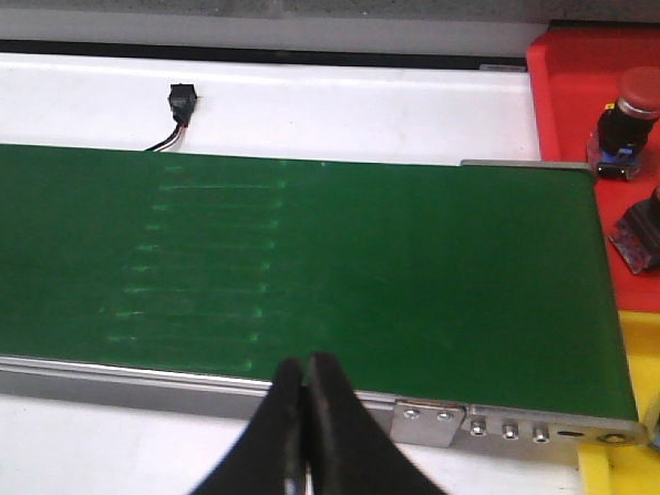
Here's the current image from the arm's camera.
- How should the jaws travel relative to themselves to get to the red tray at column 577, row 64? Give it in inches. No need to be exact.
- It's 9 inches to the right, 2 inches up and 15 inches forward.
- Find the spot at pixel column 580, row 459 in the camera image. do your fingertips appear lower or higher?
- The fingertips are higher in the camera image.
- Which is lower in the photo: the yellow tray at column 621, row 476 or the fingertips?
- In the photo, the yellow tray at column 621, row 476 appears lower than the fingertips.
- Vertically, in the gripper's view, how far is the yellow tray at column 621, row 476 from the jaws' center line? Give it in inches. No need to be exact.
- Roughly 6 inches down.
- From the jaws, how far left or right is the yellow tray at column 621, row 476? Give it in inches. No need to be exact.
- Just about 7 inches to the right.
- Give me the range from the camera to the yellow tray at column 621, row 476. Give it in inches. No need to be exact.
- The yellow tray at column 621, row 476 sits about 12 inches away.
